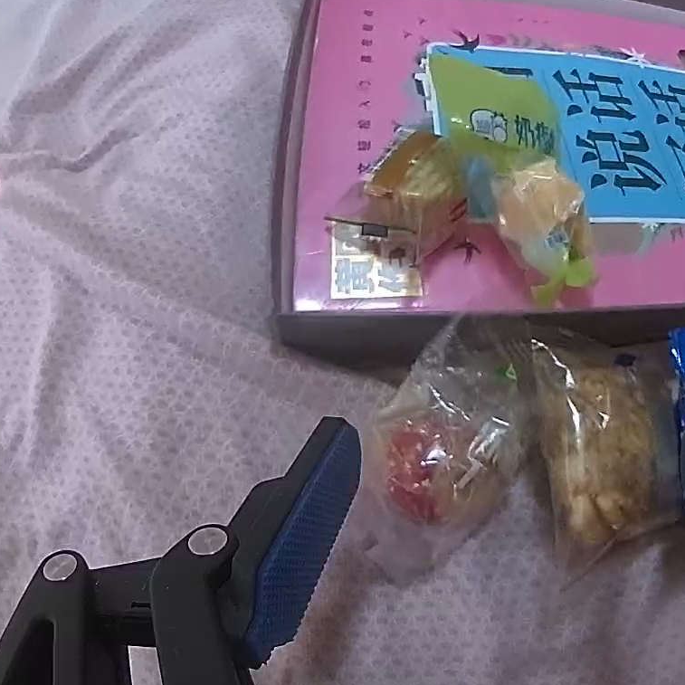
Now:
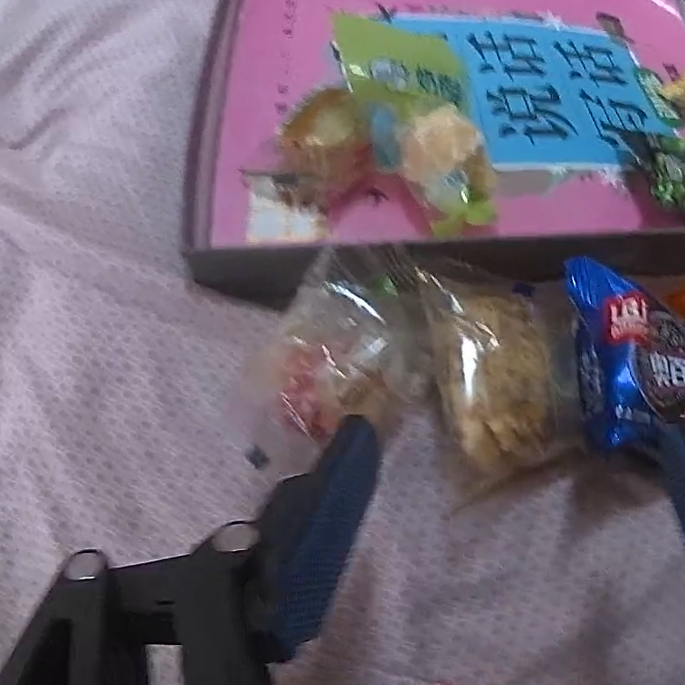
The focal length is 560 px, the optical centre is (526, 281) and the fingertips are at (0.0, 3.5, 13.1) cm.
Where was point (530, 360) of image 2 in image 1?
[639, 438]
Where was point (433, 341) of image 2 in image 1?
[543, 413]
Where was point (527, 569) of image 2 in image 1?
[611, 634]
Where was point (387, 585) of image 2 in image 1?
[478, 651]
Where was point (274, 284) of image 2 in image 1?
[371, 350]
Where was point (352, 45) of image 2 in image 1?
[445, 89]
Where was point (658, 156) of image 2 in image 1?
out of view
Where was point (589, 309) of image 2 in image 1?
out of view
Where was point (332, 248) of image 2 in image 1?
[452, 326]
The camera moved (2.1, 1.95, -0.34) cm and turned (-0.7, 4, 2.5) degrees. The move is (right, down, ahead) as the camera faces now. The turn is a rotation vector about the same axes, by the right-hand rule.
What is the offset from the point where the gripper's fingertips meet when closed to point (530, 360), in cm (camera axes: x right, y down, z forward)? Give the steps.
Same point in image 1: (639, 438)
Lens distortion: small
Without the rotation = (639, 438) rotated by (0.7, -4, -2.5) degrees = (605, 425)
Shift in x = 605 - 530 = 75 px
Pixels from centre = 605 - 526 = 79 px
Depth = (focal length * move right - pixels from centre * move ahead) / shift = (560 * 2.1 - 79 * (-0.34)) / 75 = (1176 - (-26.86)) / 75 = 1202.86 / 75 = 16.0 cm
Right of the camera = (x - centre x) * depth / focal length = (530 - 526) * 16.0 / 560 = 0.1 cm
Down from the camera = (y - centre y) * depth / focal length = (360 - 281) * 16.0 / 560 = 2.3 cm
Offset = (right, down, depth) - fingertips = (0.1, 2.3, 16.0) - (0.0, 3.5, 13.1) = (0.1, -1.2, 2.9) cm
Would closing now pinch that exact spot? no
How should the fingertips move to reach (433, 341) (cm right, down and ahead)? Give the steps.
Same point in image 1: (543, 413)
Lens distortion: small
Without the rotation = (543, 413) rotated by (0.7, -4, -2.5) degrees = (509, 406)
Shift in x = 509 - 433 = 76 px
Pixels from centre = 509 - 526 = -17 px
Depth = (focal length * move right - pixels from centre * move ahead) / shift = (560 * 2.1 - (-17) * (-0.34)) / 76 = (1176 - 5.78) / 76 = 1170.22 / 76 = 15.4 cm
Right of the camera = (x - centre x) * depth / focal length = (433 - 526) * 15.4 / 560 = -2.6 cm
Down from the camera = (y - centre y) * depth / focal length = (341 - 281) * 15.4 / 560 = 1.6 cm
Offset = (right, down, depth) - fingertips = (-2.6, 1.6, 15.4) - (0.0, 3.5, 13.1) = (-2.6, -1.9, 2.3) cm
Would closing now pinch that exact spot? no
